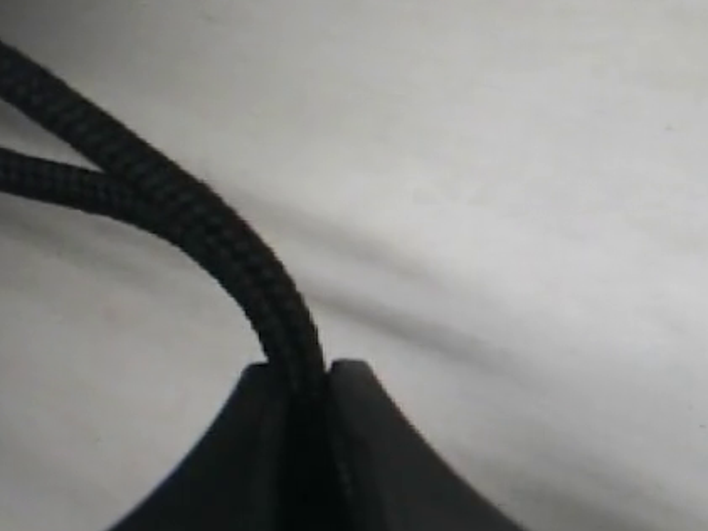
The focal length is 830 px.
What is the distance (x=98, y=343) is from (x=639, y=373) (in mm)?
143

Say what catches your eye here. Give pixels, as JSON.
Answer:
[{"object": "doubled cord", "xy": [79, 125]}]

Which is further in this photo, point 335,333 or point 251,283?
point 335,333

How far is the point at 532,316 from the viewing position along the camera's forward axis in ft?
0.66

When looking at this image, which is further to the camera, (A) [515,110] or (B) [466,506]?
(A) [515,110]

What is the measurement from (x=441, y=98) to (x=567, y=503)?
101 millimetres

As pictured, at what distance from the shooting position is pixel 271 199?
0.23m

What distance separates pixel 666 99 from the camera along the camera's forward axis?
197 mm

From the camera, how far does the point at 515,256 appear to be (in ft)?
0.67

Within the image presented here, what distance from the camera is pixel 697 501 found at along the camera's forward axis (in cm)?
18.6

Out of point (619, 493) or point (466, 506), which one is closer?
point (466, 506)

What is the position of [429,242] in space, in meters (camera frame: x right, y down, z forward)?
(0.019, -0.006, 0.211)

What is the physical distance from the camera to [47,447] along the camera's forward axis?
23.7 centimetres

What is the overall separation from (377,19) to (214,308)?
9.0 cm

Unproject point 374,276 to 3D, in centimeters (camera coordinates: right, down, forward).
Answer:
(0.5, 0.3, 21.5)

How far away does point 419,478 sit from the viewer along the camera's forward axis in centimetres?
8.5

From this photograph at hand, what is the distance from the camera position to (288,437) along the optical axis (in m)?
0.10

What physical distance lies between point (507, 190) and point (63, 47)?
0.491ft
